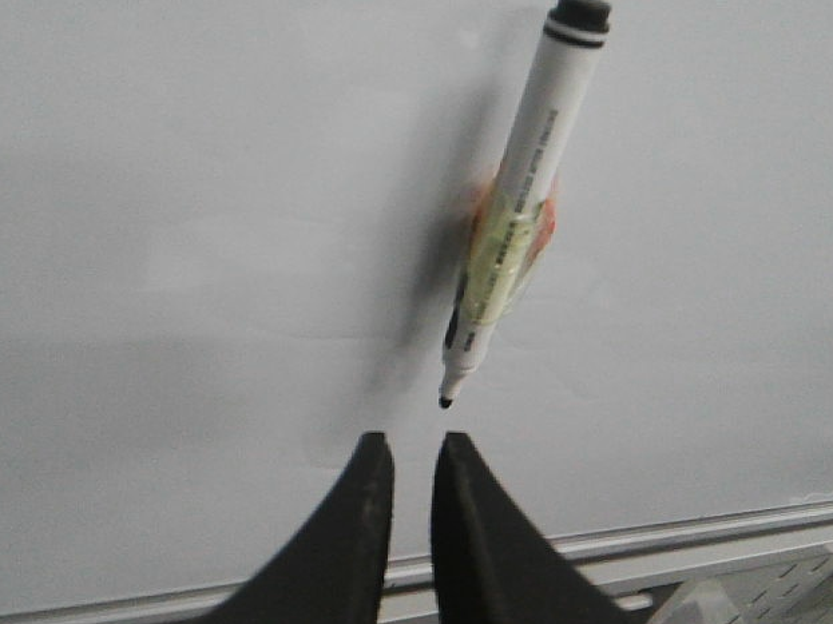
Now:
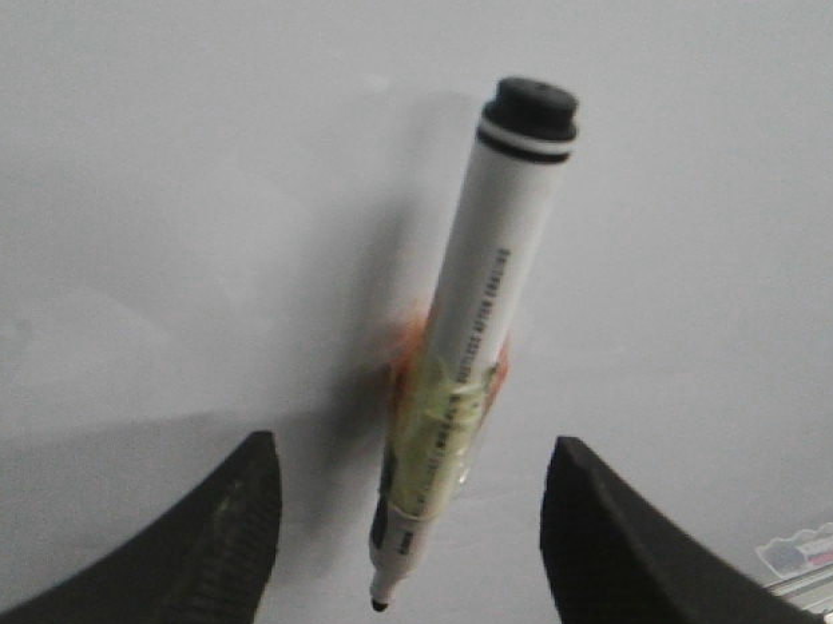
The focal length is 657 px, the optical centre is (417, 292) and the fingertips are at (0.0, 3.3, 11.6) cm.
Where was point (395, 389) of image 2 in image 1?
[471, 228]
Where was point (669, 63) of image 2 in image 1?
out of view
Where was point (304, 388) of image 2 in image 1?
[405, 230]
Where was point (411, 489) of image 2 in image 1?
[476, 298]
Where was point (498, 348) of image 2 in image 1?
[546, 188]
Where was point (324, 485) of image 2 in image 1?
[413, 308]
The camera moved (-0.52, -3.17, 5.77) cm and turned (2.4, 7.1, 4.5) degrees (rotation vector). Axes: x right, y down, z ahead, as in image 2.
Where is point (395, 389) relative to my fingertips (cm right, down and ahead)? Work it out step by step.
In image 1: (471, 228)
Lens distortion: small
Corrected for the turn = (471, 228) rotated by (-2.4, -7.1, -4.5) degrees = (385, 255)
Parallax in y = 255 - 389 = -134 px
Pixels from centre = 255 - 292 = -37 px
Depth = (focal length · move down - pixels from centre · move ahead) / parallax = (657 · (-3.17) - (-37) · 5.77) / (-134) = (-2082.69 - (-213.49)) / (-134) = -1869.2 / (-134) = 13.9 cm
Right of the camera = (x - centre x) · depth / focal length = (395 - 417) · 13.9 / 657 = -0.5 cm
Down from the camera = (y - centre y) · depth / focal length = (389 - 292) · 13.9 / 657 = 2.1 cm
From the fingertips = (right, down, depth) - fingertips = (-0.5, 2.1, 13.9) - (0.0, 3.3, 11.6) = (-0.5, -1.2, 2.3) cm
Between the fingers? no
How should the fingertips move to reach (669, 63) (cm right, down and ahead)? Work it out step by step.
In image 1: out of view, so can't triangulate
Depth ≈ 13.4 cm
Right of the camera = (x - centre x) · depth / focal length = (669 - 417) · 13.4 / 657 = 5.1 cm
Down from the camera = (y - centre y) · depth / focal length = (63 - 292) · 13.4 / 657 = -4.7 cm
From the fingertips = (right, down, depth) - fingertips = (5.1, -4.7, 13.4) - (0.0, 3.3, 11.6) = (5.1, -8.0, 1.8) cm
Between the fingers? no
